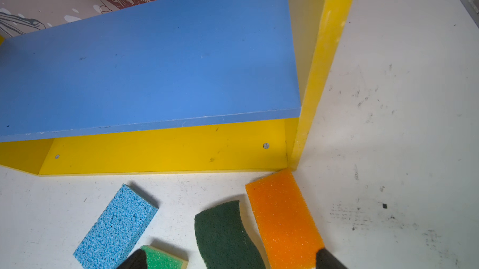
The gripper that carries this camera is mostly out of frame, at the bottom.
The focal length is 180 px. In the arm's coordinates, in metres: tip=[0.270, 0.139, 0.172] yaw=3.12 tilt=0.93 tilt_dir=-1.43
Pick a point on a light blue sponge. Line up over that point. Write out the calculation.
Light blue sponge: at (107, 245)
Spot straight below the gripper: (254, 251)
Error right in the image: about -0.222 m
Error up in the image: about 0.009 m
Image right, in the arm's axes = (cos(yaw), sin(yaw)) = (cos(3.12), sin(3.12)) = (-1.000, 0.022)
Image up, in the arm's axes = (-sin(yaw), cos(yaw)) = (-0.022, -1.000)
Move = error right * image right + error up * image up = -0.222 * (-1.000, 0.022) + 0.009 * (-0.022, -1.000) = (0.222, -0.014) m
Goal = tip + move = (0.270, 0.139) + (0.222, -0.014) = (0.492, 0.125) m
Length of the move = sqrt(0.222^2 + (-0.014)^2) = 0.222 m
Lined up before the move (within 0.02 m)? 0.222 >= 0.02, so no
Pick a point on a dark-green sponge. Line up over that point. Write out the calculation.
Dark-green sponge: at (234, 263)
Spot straight below the gripper: (254, 251)
Error right in the image: about -0.024 m
Error up in the image: about -0.013 m
Image right, in the arm's axes = (cos(yaw), sin(yaw)) = (cos(3.12), sin(3.12)) = (-1.000, 0.022)
Image up, in the arm's axes = (-sin(yaw), cos(yaw)) = (-0.022, -1.000)
Move = error right * image right + error up * image up = -0.024 * (-1.000, 0.022) + (-0.013) * (-0.022, -1.000) = (0.024, 0.012) m
Goal = tip + move = (0.270, 0.139) + (0.024, 0.012) = (0.294, 0.151) m
Length of the move = sqrt(0.024^2 + 0.012^2) = 0.027 m
Lined up before the move (within 0.02 m)? 0.027 >= 0.02, so no
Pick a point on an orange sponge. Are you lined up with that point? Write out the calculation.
Orange sponge: at (289, 234)
Spot straight below the gripper: (254, 251)
Error right in the image: about 0.045 m
Error up in the image: about 0.018 m
Image right, in the arm's axes = (cos(yaw), sin(yaw)) = (cos(3.12), sin(3.12)) = (-1.000, 0.022)
Image up, in the arm's axes = (-sin(yaw), cos(yaw)) = (-0.022, -1.000)
Move = error right * image right + error up * image up = 0.045 * (-1.000, 0.022) + 0.018 * (-0.022, -1.000) = (-0.045, -0.017) m
Goal = tip + move = (0.270, 0.139) + (-0.045, -0.017) = (0.225, 0.122) m
Length of the move = sqrt((-0.045)^2 + (-0.017)^2) = 0.048 m
Lined up (within 0.02 m)? 0.048 >= 0.02, so no
